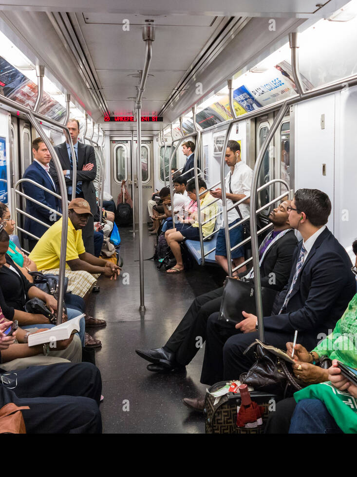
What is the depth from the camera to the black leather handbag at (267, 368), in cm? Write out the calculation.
Edge pixels: (245, 351), (302, 388)
Physical span across the view ≈ 32.9 cm
Span in the image = sqrt((302 - 245)^2 + (388 - 351)^2) = 68 px
Focal length ≈ 510 px
Depth = focal length * physical span / span in the image = 510 * 32.9 / 68 = 246.8 cm
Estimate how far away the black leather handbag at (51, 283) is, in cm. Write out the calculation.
Edge pixels: (29, 273), (68, 279)
Physical span across the view ≈ 31.3 cm
Span in the image = sqrt((68 - 29)^2 + (279 - 273)^2) = 39 px
Depth = focal length * physical span / span in the image = 510 * 31.3 / 39 = 409.3 cm
